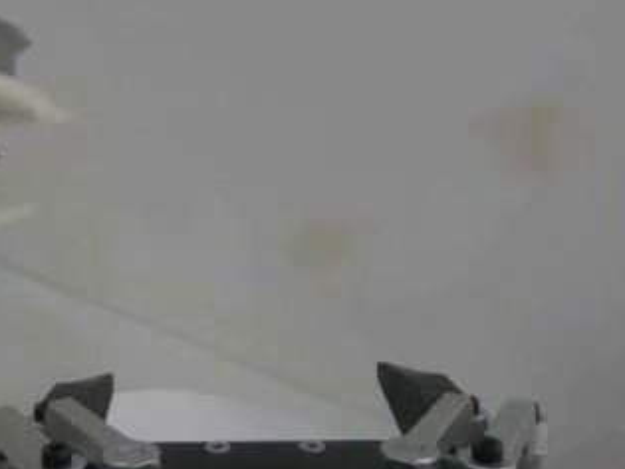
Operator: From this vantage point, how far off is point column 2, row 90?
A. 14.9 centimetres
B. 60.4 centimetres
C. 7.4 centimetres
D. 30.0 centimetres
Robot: D
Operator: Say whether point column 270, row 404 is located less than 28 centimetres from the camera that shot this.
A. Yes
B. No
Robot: B
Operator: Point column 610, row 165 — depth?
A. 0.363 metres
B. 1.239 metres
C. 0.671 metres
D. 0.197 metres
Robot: C
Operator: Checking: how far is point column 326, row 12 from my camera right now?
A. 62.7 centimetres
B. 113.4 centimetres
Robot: A
